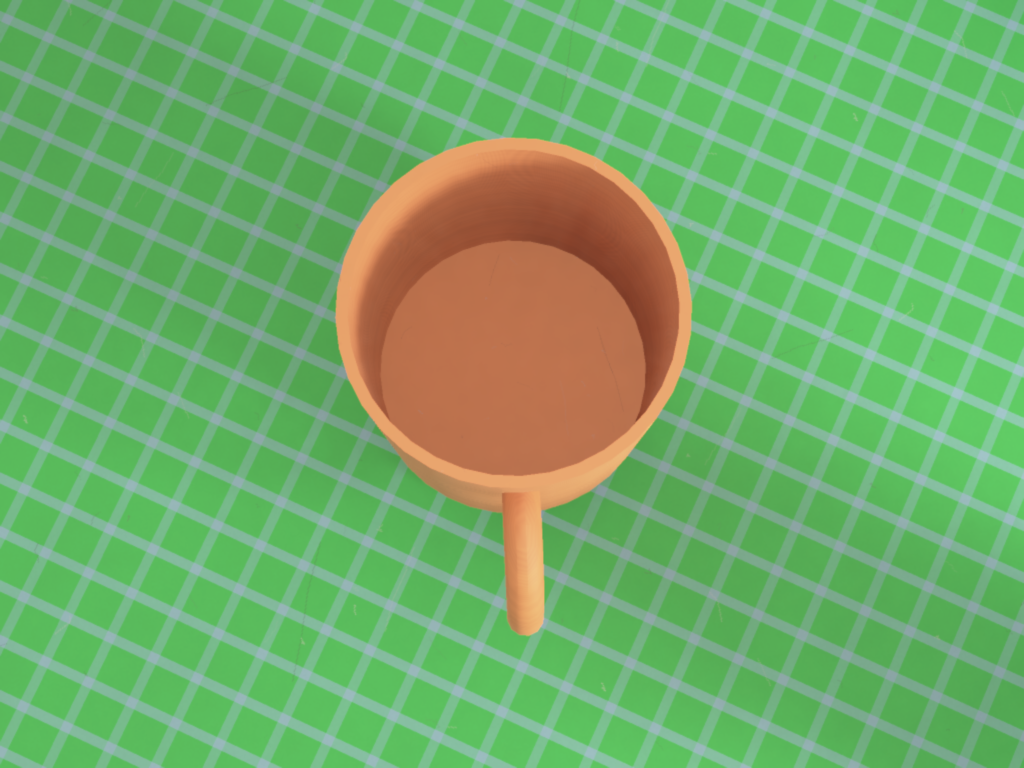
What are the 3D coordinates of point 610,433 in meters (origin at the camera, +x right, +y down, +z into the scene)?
(0.031, 0.015, 0.500)

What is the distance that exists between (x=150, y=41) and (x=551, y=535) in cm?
20.6

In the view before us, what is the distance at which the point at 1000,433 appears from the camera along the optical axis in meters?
0.50

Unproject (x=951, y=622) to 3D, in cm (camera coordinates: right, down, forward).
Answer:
(13.6, 7.4, 49.6)

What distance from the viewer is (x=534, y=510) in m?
0.41

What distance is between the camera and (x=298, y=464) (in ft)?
1.65

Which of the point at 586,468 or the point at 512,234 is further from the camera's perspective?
the point at 512,234

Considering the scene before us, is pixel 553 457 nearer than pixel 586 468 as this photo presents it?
No

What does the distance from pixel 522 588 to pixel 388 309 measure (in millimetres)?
116

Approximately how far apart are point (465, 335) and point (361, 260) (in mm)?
98

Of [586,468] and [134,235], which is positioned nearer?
[586,468]

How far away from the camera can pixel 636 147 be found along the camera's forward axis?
20.35 inches

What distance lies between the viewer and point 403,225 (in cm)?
43.4

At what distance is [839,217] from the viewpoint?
51.4 centimetres

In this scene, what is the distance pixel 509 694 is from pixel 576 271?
0.437 ft

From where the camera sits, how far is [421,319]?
19.89 inches

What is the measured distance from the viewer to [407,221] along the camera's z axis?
435mm

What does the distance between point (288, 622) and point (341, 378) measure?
7.8 cm

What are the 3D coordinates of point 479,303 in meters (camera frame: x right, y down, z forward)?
(-0.010, -0.025, 0.506)

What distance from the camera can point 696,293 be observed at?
51.0 cm

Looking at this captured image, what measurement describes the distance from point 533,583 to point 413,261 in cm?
11.7
